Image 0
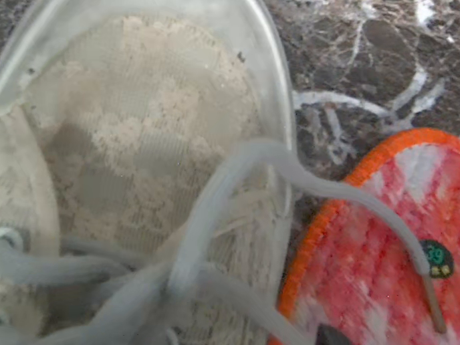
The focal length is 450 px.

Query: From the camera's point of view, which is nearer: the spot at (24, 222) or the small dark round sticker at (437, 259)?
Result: Closer: the spot at (24, 222)
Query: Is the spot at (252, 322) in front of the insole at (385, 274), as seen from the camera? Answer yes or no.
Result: yes
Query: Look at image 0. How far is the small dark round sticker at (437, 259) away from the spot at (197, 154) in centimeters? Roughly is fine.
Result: Approximately 10cm.
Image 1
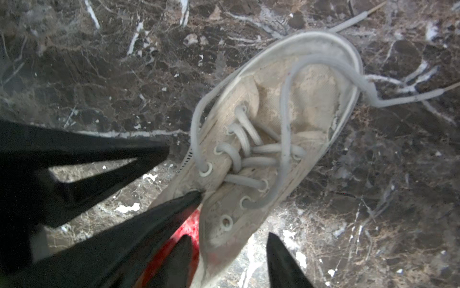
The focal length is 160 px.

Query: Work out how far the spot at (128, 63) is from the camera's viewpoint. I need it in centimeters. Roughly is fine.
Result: Roughly 19cm from the viewpoint.
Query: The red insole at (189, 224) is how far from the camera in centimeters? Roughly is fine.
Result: 10cm.
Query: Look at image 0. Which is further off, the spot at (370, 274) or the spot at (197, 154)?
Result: The spot at (370, 274), by depth.
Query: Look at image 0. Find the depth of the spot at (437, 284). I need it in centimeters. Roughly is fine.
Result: The camera is 17cm from the spot at (437, 284).
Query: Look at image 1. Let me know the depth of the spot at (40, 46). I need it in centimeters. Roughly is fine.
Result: Estimated at 21cm.
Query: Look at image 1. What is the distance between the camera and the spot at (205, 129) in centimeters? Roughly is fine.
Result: Roughly 11cm from the viewpoint.
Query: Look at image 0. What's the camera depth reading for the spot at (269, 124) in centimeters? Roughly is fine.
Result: Depth: 15cm.
